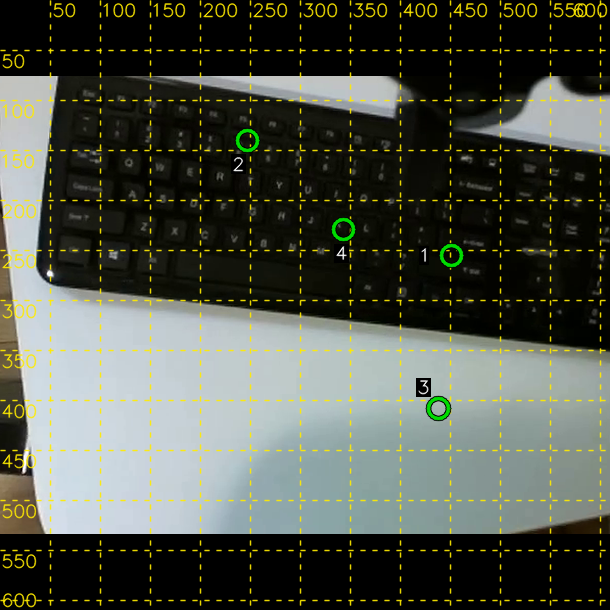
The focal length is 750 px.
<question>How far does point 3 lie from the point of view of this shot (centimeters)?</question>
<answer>52.8</answer>
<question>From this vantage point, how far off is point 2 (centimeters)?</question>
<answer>47.7</answer>
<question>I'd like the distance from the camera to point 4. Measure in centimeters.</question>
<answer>49.2</answer>
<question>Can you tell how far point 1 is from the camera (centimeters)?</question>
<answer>50.8</answer>
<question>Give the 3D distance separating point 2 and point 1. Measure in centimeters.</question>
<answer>15.7</answer>
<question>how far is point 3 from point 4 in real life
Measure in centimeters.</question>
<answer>14.4</answer>
